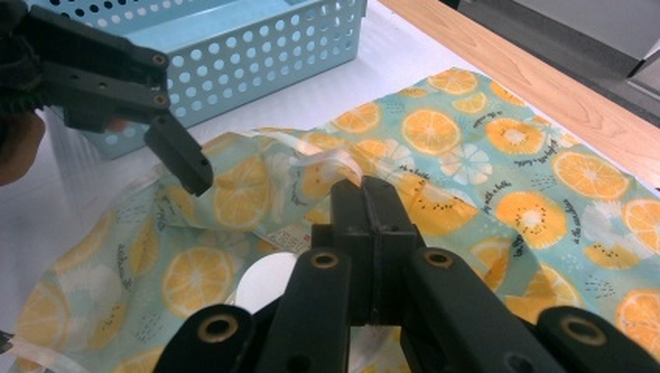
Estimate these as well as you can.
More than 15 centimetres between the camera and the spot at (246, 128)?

Yep.

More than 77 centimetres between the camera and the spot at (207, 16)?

Nope.

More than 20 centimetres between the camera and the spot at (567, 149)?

Yep.

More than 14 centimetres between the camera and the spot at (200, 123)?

Yep.

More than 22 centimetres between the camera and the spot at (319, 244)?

Nope.

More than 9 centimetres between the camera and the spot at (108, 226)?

Yep.

